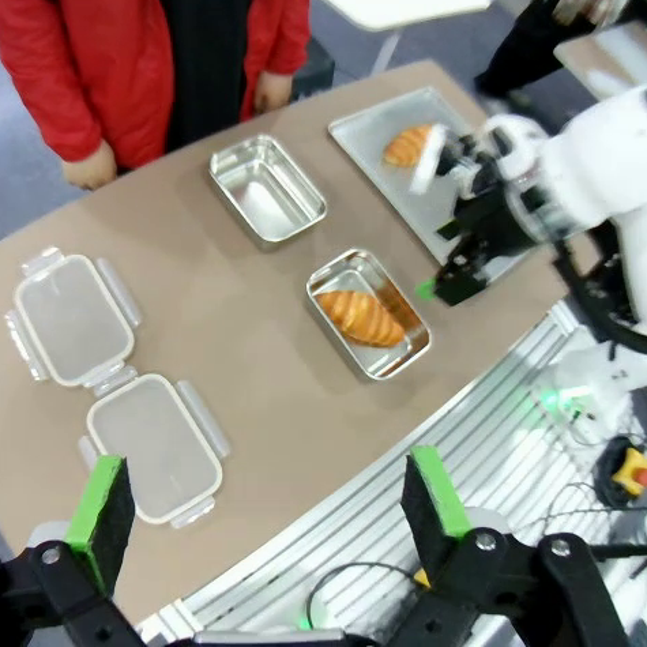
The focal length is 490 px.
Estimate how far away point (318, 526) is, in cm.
77.2
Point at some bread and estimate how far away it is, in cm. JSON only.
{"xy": [402, 153], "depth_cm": 84.3}
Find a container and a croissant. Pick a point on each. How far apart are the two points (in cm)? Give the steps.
Container: pixel (357, 271), depth ~ 76.6 cm
Croissant: pixel (357, 313), depth ~ 70.6 cm
Gap across the image ~ 6.9 cm
Depth gap = 76.6 - 70.6 = 6.0 cm
Total distance = sqrt(gap across the image**2 + depth gap**2) = sqrt(6.9**2 + 6.0**2) = 9.1 cm
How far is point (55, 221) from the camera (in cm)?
73.2
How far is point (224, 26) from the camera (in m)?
0.635
